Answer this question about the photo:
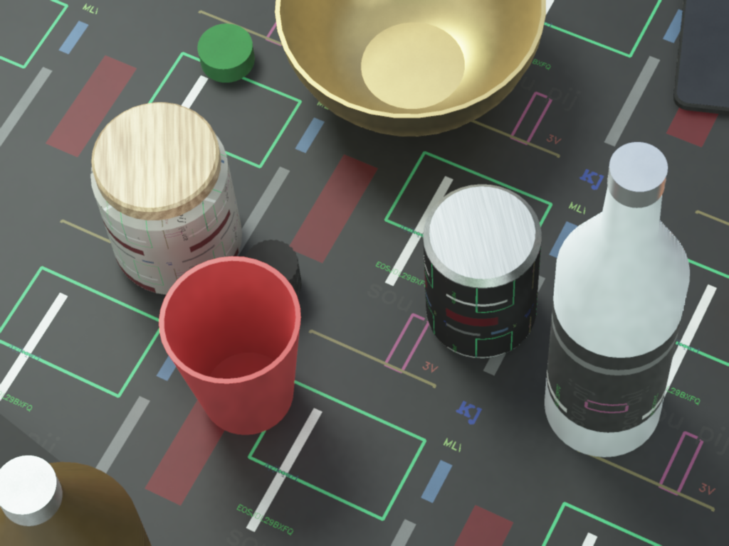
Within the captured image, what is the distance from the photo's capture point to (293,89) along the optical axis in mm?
1394

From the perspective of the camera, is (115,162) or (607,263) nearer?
(607,263)

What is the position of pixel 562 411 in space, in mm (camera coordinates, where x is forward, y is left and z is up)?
(1220, -125, -88)

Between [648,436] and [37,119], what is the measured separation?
49.2cm

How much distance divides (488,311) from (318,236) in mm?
167

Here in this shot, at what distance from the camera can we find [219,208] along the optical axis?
4.114 feet

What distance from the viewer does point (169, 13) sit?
56.32 inches

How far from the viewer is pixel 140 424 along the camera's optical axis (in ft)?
4.19

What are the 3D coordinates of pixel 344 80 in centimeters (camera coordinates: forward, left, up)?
(138.5, 1.4, 13.8)

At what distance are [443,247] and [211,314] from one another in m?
0.16

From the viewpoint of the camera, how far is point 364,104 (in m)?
1.38

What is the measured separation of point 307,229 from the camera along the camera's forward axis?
4.394 ft

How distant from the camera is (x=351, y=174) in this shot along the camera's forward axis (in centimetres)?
135.8

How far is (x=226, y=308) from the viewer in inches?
49.08

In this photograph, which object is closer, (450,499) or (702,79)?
(450,499)

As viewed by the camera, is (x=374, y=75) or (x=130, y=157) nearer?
(x=130, y=157)

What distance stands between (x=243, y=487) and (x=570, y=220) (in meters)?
0.29
